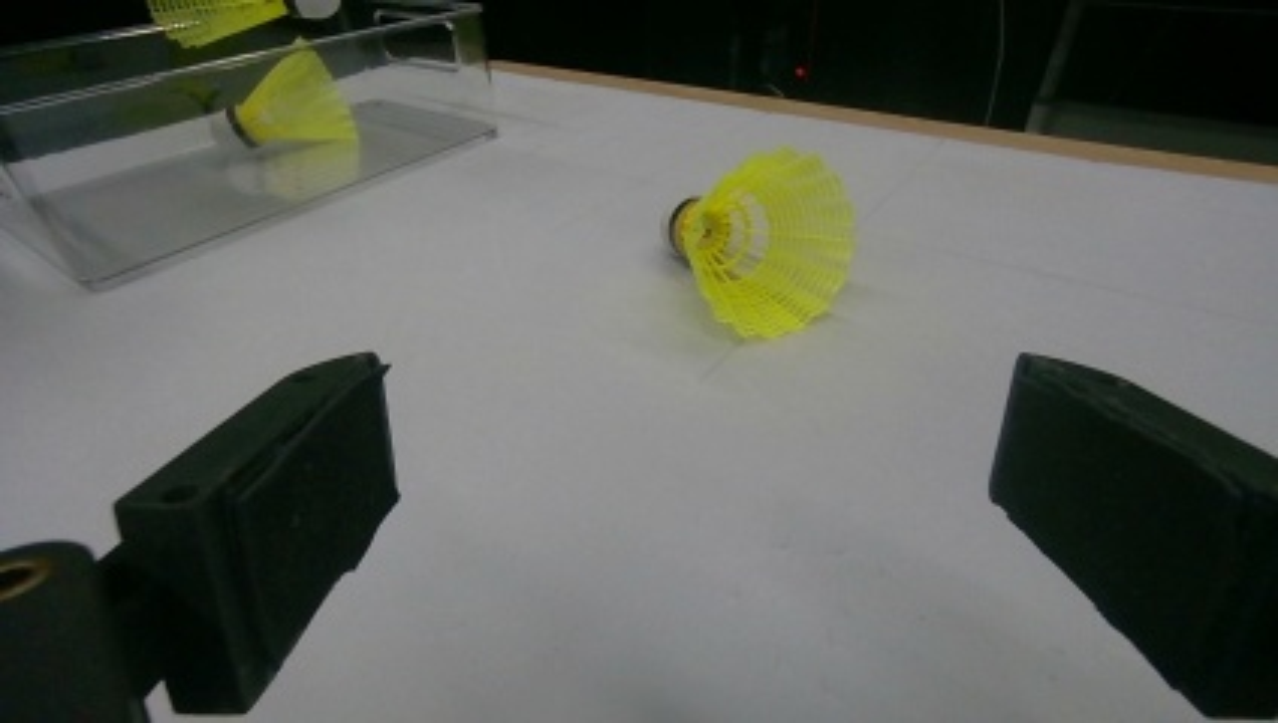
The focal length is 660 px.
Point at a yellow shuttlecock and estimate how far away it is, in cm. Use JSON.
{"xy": [761, 233], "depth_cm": 26.1}
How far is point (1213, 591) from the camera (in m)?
0.063
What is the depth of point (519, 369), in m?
0.228
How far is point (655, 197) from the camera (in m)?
0.342
